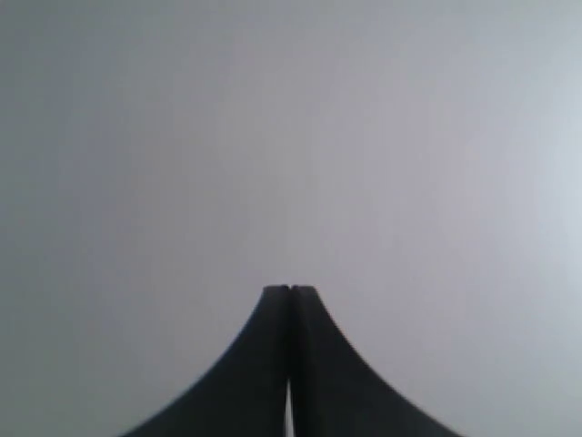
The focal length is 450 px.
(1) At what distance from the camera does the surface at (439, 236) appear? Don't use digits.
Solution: three hundred ninety-nine millimetres
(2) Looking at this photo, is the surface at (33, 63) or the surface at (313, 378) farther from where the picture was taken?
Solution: the surface at (33, 63)
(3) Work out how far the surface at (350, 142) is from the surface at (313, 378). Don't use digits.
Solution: three hundred forty millimetres
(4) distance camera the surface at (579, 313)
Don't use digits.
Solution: three hundred ninety-five millimetres
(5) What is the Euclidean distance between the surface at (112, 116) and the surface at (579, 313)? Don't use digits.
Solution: four hundred forty-seven millimetres
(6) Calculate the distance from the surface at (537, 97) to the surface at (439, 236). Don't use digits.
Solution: one hundred fifty-three millimetres
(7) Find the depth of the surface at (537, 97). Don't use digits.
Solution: four hundred six millimetres
